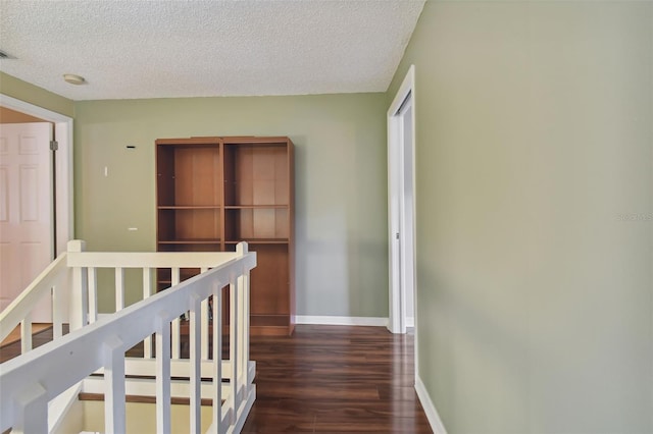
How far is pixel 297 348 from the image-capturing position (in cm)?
249

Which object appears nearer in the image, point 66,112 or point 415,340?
point 415,340

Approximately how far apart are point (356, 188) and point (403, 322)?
4.51ft

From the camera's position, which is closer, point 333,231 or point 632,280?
point 632,280

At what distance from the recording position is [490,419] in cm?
102

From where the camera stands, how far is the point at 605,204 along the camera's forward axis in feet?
1.91

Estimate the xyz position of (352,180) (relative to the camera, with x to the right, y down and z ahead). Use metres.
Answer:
(0.27, -0.37, 3.01)

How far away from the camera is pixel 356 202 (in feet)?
9.87

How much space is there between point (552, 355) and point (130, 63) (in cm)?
318

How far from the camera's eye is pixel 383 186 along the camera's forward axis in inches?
118

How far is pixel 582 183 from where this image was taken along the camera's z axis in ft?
2.06

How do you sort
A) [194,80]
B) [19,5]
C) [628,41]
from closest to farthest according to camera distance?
[628,41], [19,5], [194,80]

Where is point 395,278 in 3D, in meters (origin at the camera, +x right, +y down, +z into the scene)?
(0.65, 0.59, 2.79)

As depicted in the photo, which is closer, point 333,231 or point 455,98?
point 455,98

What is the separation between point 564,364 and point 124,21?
269 cm

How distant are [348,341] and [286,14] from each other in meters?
2.53

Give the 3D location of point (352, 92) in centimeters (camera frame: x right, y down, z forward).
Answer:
(26, -126, 297)

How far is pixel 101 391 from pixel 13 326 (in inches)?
26.2

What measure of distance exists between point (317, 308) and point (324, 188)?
123cm

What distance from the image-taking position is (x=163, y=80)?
8.93 ft

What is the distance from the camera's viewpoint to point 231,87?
9.36ft

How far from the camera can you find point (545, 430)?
0.75 m

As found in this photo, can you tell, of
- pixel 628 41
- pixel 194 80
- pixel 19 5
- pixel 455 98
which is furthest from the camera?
pixel 194 80
